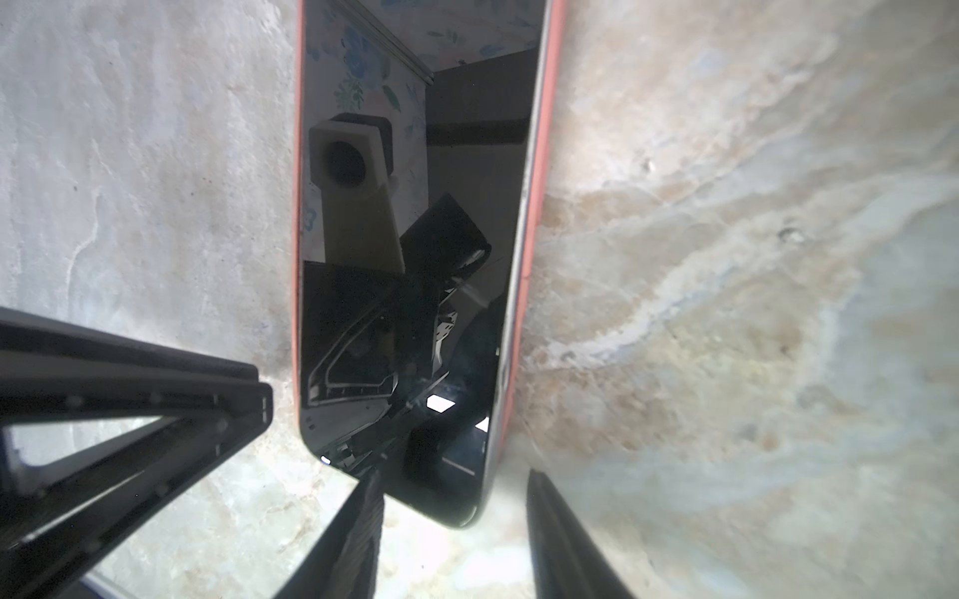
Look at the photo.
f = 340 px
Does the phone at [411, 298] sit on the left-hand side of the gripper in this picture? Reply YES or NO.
YES
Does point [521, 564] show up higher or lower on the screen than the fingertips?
lower
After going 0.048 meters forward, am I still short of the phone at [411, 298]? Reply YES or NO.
NO
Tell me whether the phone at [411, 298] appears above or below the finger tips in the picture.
above
